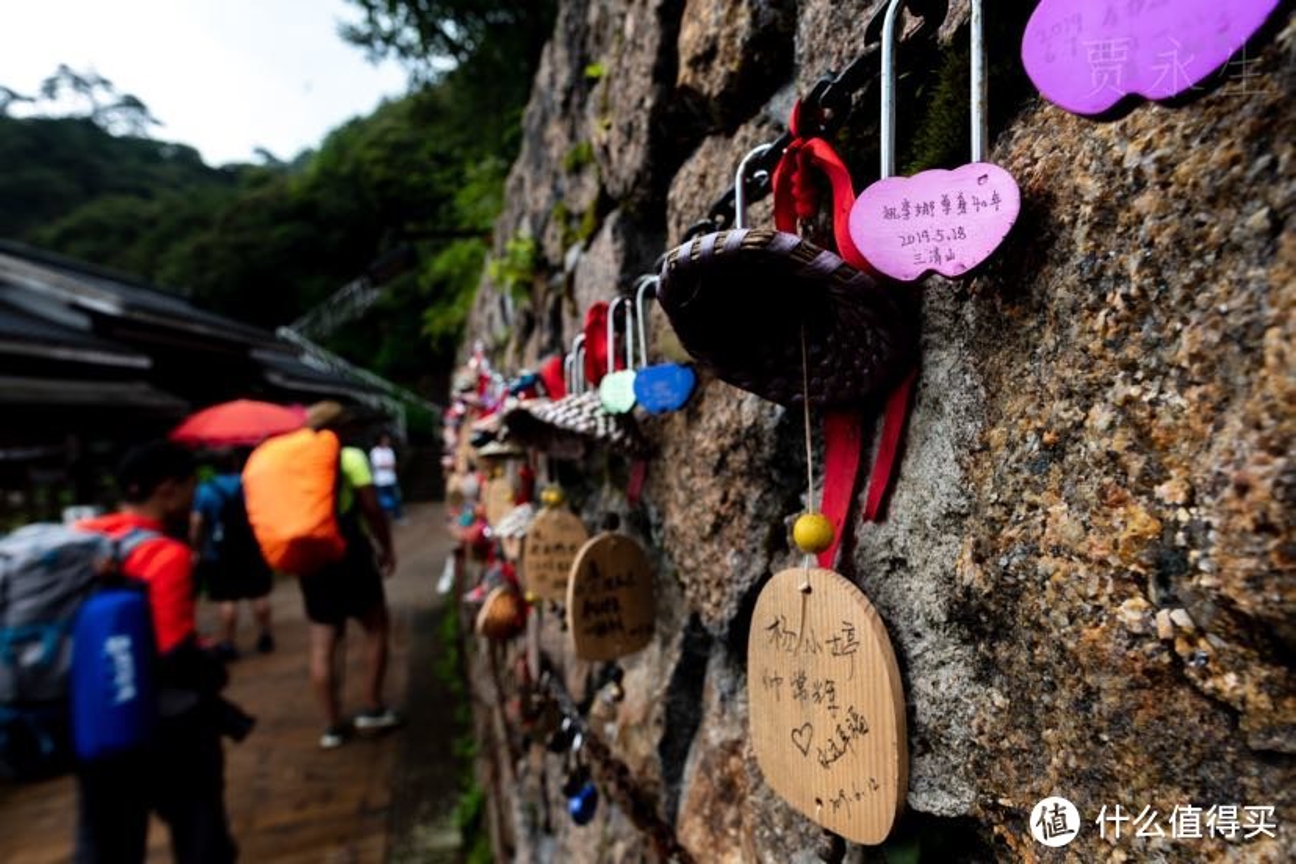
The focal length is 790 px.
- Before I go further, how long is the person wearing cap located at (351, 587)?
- 1.67 m
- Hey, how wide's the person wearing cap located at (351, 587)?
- 0.40 m
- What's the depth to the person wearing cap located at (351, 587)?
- 3.93 m
